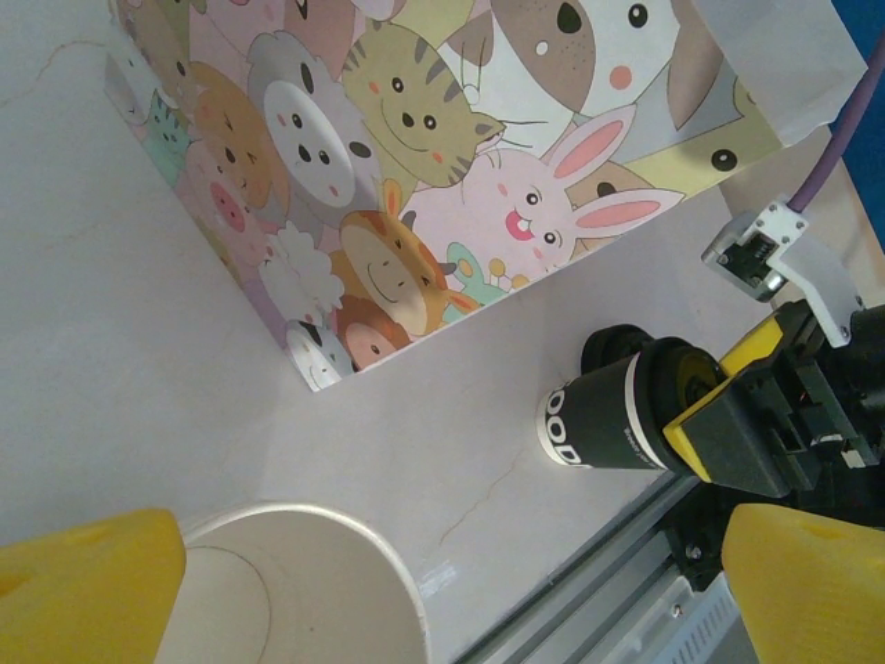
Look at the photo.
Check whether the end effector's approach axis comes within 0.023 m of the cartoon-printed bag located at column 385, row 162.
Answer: Nope.
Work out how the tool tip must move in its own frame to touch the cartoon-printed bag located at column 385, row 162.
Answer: Left 0.022 m, up 0.044 m, forward 0.121 m.
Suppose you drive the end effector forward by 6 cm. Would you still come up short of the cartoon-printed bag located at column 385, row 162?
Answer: Yep.
